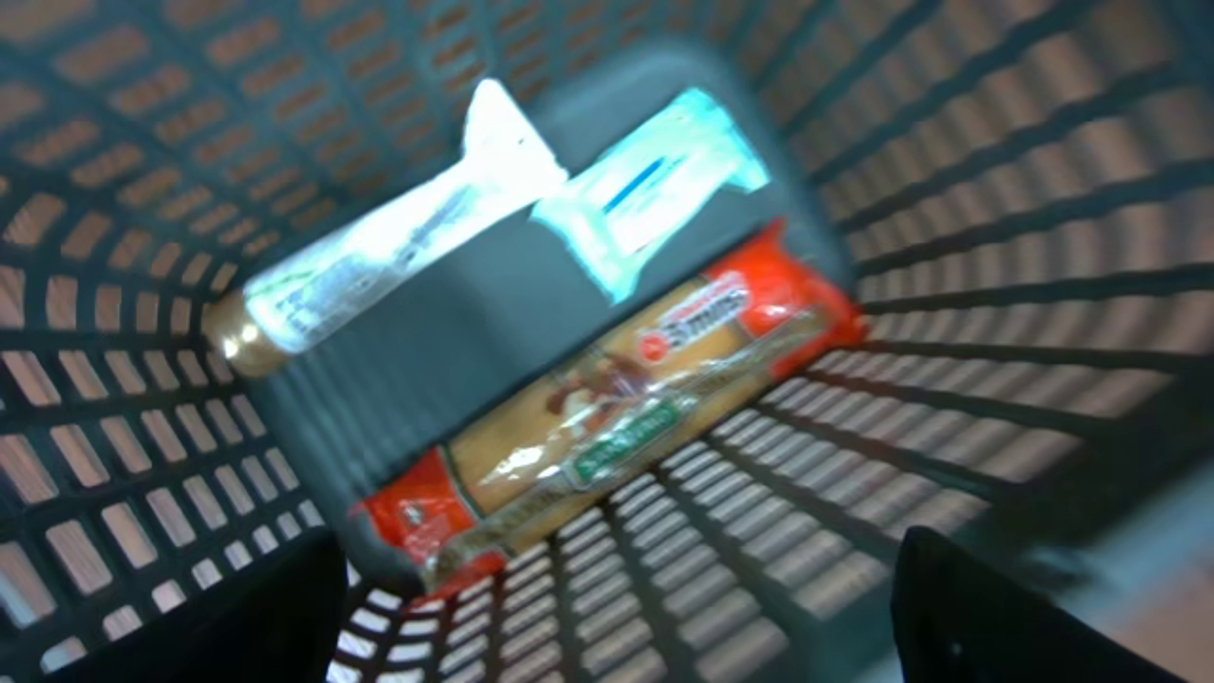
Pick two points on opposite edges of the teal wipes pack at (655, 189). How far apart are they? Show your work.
Actual size ~ 12.3 cm
Opposite edges: (574, 256), (735, 125)
Size in pixels = sqrt((735 - 574)**2 + (256 - 125)**2) = 208 px
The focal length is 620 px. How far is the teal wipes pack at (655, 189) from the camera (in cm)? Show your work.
Distance from the camera = focal length * actual size / size in pixels = 620 * 12.3 / 208 = 36.7 cm
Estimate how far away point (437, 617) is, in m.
0.327
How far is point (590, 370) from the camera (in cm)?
35.8
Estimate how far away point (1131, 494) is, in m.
0.164
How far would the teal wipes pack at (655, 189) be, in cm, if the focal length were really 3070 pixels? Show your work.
Distance from the camera = focal length * actual size / size in pixels = 3070 * 12.3 / 208 = 181.5 cm
